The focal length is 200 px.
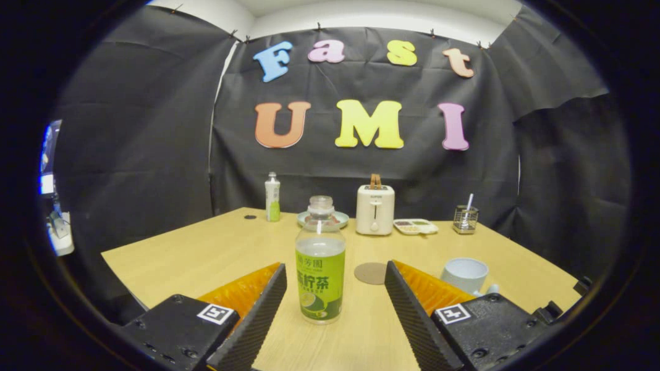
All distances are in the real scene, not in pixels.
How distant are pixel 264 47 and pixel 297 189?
1.17m

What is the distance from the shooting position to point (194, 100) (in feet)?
2.62

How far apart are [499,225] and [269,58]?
1914 millimetres

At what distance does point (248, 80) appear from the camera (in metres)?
1.02

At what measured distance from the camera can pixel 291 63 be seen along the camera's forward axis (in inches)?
39.60

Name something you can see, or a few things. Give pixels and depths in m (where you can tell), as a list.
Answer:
- clear bottle [319, 261]
- pale plate [341, 218]: 0.789 m
- wooden table [197, 250]: 0.407 m
- round brown coaster [371, 272]: 0.368 m
- wire holder [466, 218]
- small tray [414, 226]: 0.690 m

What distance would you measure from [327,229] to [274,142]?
3.033 feet

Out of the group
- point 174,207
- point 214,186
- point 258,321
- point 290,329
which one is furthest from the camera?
point 214,186

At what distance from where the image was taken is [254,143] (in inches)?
40.40

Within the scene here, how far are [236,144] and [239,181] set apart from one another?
23.8cm

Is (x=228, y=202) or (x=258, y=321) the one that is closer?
(x=258, y=321)

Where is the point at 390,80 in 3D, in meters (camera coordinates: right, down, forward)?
(0.335, -0.689, 0.945)

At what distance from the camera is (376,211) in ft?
2.09

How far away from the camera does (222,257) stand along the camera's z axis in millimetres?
396

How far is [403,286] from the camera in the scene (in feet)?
0.33

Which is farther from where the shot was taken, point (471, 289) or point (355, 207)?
point (355, 207)

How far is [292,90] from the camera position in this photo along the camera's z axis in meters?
1.02

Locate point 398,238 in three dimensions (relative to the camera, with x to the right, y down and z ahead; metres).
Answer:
(0.220, 0.198, 0.599)
